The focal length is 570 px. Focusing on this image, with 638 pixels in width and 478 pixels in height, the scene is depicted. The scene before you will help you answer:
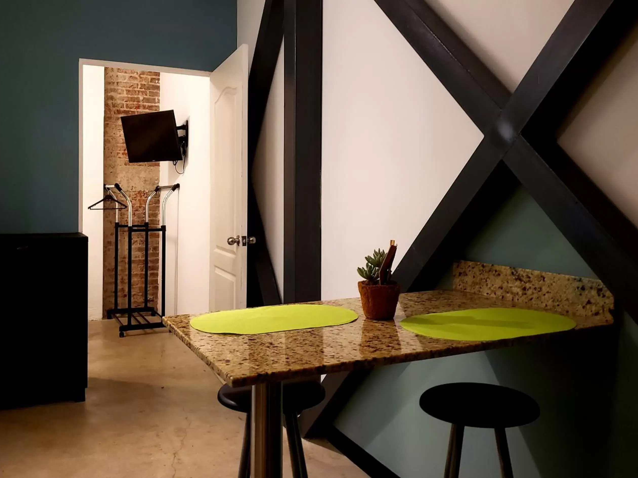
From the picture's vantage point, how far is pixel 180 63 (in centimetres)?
402

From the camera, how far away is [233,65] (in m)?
3.59

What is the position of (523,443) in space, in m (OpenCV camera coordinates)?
(0.65, 0.65, 1.83)

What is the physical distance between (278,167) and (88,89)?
123 inches

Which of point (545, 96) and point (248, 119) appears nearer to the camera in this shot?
point (545, 96)

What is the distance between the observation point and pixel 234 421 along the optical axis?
125 inches

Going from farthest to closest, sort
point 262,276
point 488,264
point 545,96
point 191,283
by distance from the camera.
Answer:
1. point 191,283
2. point 262,276
3. point 488,264
4. point 545,96

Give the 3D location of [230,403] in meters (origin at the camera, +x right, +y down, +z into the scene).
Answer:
(-0.25, 0.46, 1.59)

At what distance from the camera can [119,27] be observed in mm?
3806

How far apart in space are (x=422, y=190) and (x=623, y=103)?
0.85 m

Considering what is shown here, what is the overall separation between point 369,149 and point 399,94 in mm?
315

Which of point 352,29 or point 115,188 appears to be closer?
point 352,29

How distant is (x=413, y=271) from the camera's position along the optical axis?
218 centimetres

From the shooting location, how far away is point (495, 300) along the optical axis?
1878 millimetres

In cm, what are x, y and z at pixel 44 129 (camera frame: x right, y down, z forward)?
(-175, -70, 362)

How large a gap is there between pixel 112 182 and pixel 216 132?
7.72ft

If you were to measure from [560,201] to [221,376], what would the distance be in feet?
3.47

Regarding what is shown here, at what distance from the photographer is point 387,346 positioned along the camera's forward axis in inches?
49.8

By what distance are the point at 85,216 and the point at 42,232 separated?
228 cm

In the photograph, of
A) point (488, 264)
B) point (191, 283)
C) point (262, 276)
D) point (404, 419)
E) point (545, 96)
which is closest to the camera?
point (545, 96)

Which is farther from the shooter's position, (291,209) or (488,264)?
(291,209)

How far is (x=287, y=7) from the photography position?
316 cm

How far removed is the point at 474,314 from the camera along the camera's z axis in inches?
64.3
